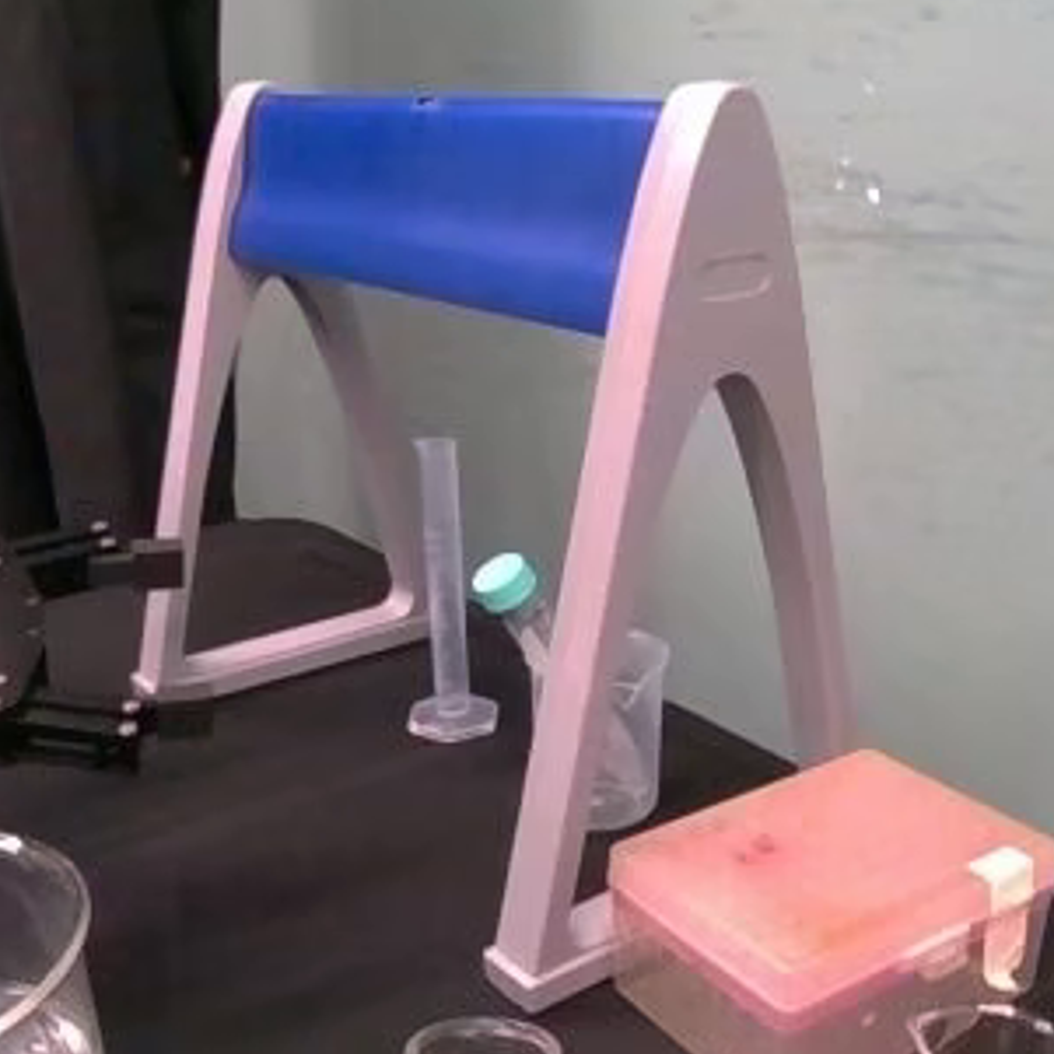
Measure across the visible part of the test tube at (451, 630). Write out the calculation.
Physical size ≈ 13.5 cm
Edge pixels: (451, 439), (451, 740)
Size in the image = 740 − 439 = 301 px
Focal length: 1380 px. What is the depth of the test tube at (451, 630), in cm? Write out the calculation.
Distance = focal length × physical size / size in the image = 1380 × 13.5 / 301 = 61.9 cm
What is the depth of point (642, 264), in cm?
38.6
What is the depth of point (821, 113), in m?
0.81
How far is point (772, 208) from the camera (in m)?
0.40
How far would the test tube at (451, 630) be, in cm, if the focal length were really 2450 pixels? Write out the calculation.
Distance = focal length × physical size / size in the image = 2450 × 13.5 / 301 = 109.9 cm
